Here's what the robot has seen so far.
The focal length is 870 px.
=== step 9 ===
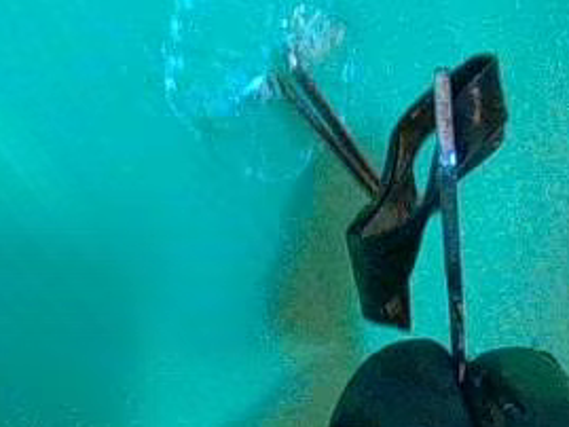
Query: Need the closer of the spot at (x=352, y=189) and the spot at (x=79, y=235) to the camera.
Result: the spot at (x=79, y=235)
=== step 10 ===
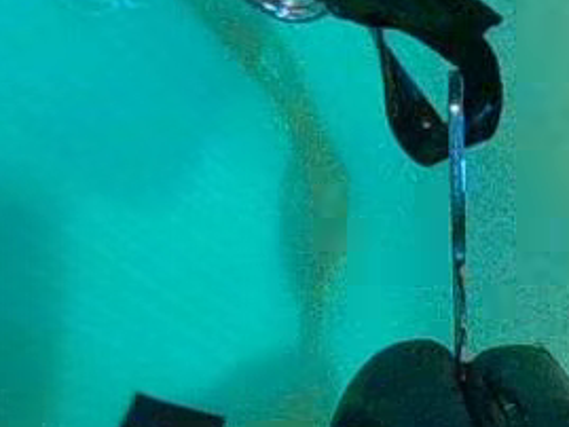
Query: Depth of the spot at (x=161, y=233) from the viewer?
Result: 11 cm
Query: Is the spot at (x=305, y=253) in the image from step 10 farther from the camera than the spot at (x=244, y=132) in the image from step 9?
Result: yes
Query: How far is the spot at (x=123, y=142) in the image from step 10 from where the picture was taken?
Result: 11 cm
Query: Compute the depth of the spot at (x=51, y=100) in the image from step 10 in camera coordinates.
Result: 10 cm
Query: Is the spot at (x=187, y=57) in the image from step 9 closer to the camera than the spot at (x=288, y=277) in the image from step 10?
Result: yes
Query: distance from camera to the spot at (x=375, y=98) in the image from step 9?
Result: 12 cm
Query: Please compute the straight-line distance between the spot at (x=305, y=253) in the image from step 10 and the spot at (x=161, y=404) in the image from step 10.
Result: 3 cm
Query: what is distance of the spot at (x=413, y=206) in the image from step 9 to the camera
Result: 10 cm
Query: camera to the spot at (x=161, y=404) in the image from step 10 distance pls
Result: 12 cm
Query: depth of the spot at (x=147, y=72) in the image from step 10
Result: 11 cm
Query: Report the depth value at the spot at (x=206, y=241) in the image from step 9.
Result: 11 cm
